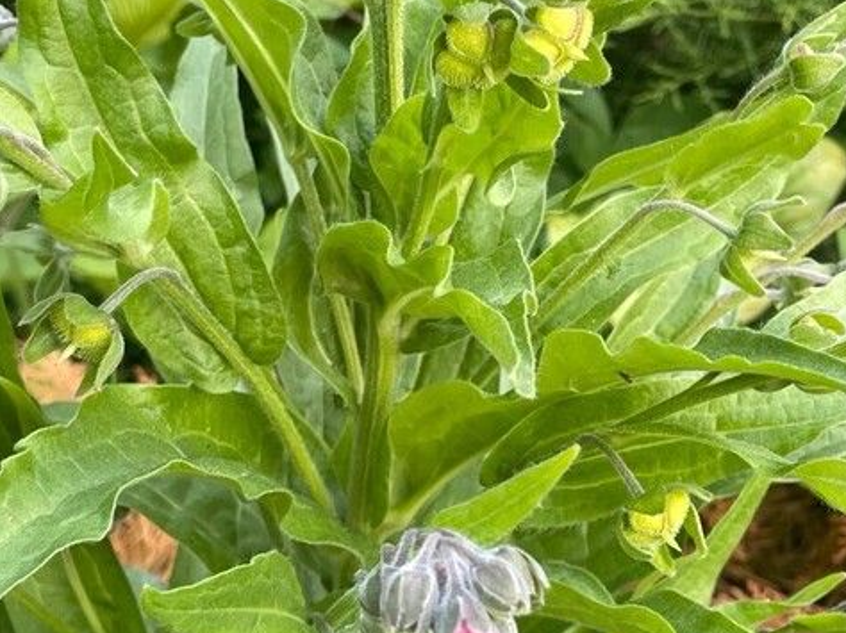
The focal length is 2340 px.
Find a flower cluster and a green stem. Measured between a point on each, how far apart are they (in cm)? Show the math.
Flower cluster: at (422, 623), depth ≈ 31.8 cm
Green stem: at (257, 387), depth ≈ 36.5 cm
Offset in the image plane ≈ 4.2 cm
Depth offset = 36.5 − 31.8 = 4.7 cm
Straight-line distance = √(offset in the image plane² + depth offset²) = √(4.2² + 4.7²) = 6.3 cm
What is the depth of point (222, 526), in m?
0.407
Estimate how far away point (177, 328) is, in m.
0.358
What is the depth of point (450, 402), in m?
0.374
